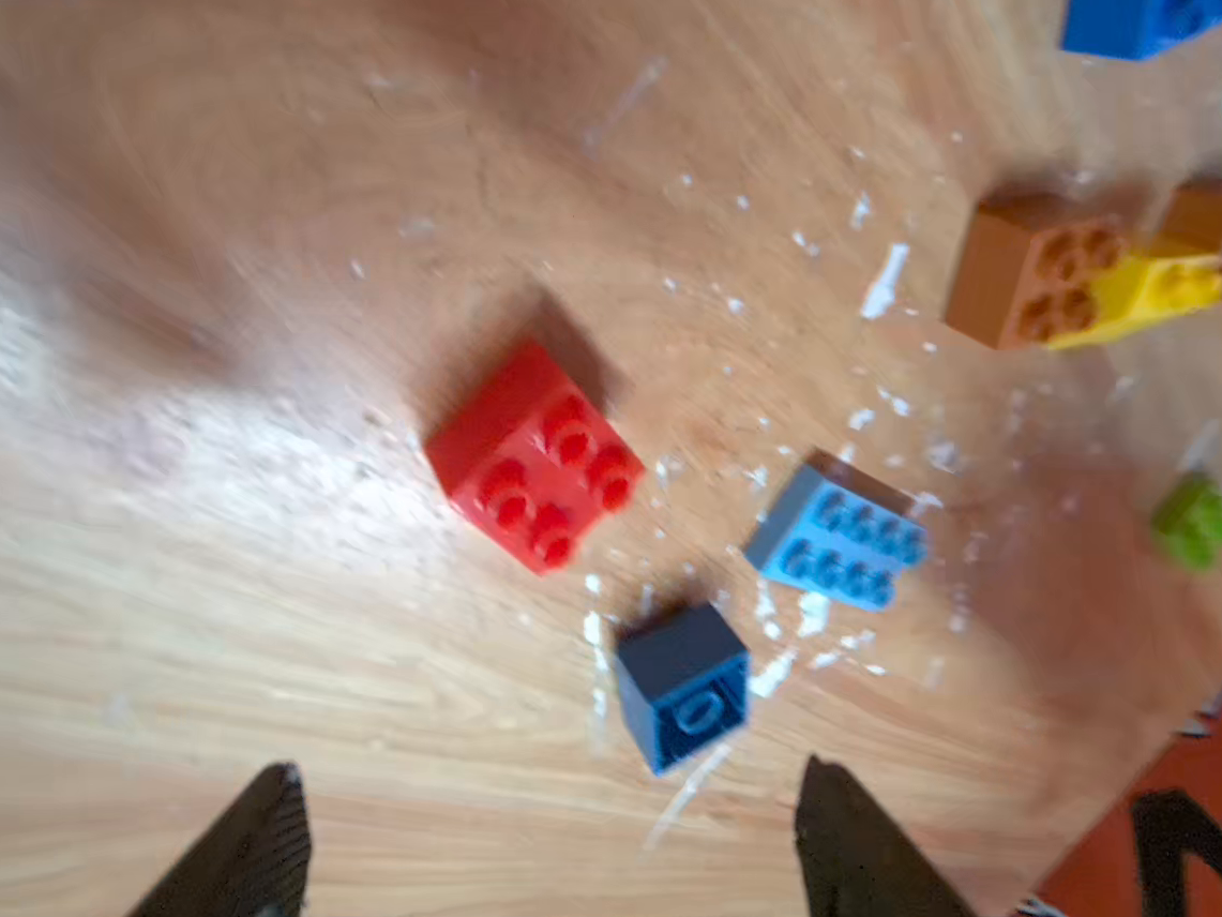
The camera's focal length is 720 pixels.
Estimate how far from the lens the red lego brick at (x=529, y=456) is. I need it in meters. 0.135 meters
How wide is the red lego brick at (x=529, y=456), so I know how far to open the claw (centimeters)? 3.5 centimeters
